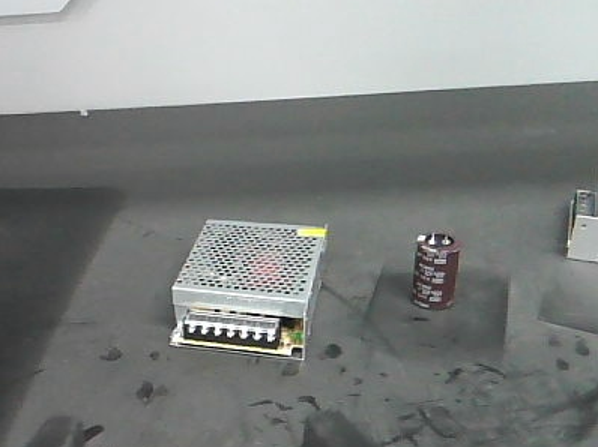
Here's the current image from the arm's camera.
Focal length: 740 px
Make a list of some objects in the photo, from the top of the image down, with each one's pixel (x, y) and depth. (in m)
black cylindrical capacitor: [437, 254], 0.524 m
metal power supply: [242, 287], 0.519 m

